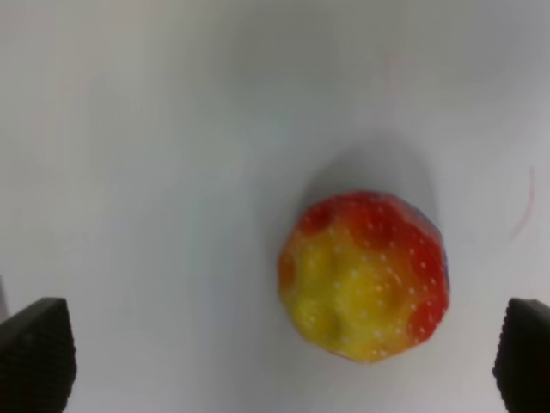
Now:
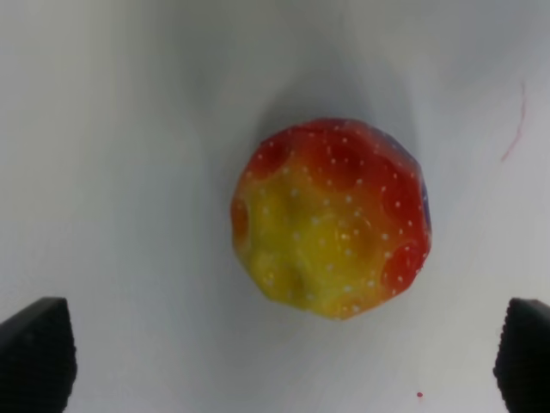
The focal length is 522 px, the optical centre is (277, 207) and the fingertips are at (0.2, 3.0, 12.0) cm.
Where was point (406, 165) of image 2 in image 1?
[430, 233]
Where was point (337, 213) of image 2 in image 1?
[372, 269]
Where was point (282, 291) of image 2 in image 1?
[320, 333]
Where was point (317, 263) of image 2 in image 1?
[353, 310]
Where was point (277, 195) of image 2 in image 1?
[322, 251]
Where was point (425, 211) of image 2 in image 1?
[446, 273]
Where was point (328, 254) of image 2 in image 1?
[362, 302]
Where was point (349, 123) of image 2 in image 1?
[383, 196]
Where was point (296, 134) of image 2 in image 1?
[340, 202]
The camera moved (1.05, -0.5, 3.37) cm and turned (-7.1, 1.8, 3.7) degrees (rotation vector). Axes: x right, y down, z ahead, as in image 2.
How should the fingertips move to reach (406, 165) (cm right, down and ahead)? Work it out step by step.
Match in image 1: (430, 233)
Lens distortion: small
Without the rotation = (430, 233) rotated by (7.1, -1.8, -3.7) degrees = (412, 159)
Disparity in x = 412 - 406 = 6 px, too small to triangulate
Depth ≈ 16.2 cm
Right of the camera = (x - centre x) × depth / focal length = (406 - 277) × 16.2 / 522 = 4.0 cm
Down from the camera = (y - centre y) × depth / focal length = (165 - 207) × 16.2 / 522 = -1.3 cm
Offset = (right, down, depth) - fingertips = (4.0, -1.3, 16.2) - (0.2, 3.0, 12.0) = (3.8, -4.3, 4.2) cm
Would closing now pinch that exact spot? no
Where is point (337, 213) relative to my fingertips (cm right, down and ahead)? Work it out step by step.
Match in image 1: (372, 269)
Lens distortion: small
Without the rotation = (372, 269) rotated by (7.1, -1.8, -3.7) degrees = (356, 198)
Disparity in x = 356 - 337 = 19 px
Pixels from centre = 356 - 277 = 79 px
Depth = (focal length × move right - pixels from centre × move ahead) / disparity = (522 × 1.05 - 79 × 3.37) / 19 = (548.1 - 266.23) / 19 = 281.87 / 19 = 14.8 cm
Right of the camera = (x - centre x) × depth / focal length = (337 - 277) × 14.8 / 522 = 1.7 cm
Down from the camera = (y - centre y) × depth / focal length = (213 - 207) × 14.8 / 522 = 0.2 cm
Offset = (right, down, depth) - fingertips = (1.7, 0.2, 14.8) - (0.2, 3.0, 12.0) = (1.5, -2.8, 2.8) cm
Would closing now pinch that exact spot? no
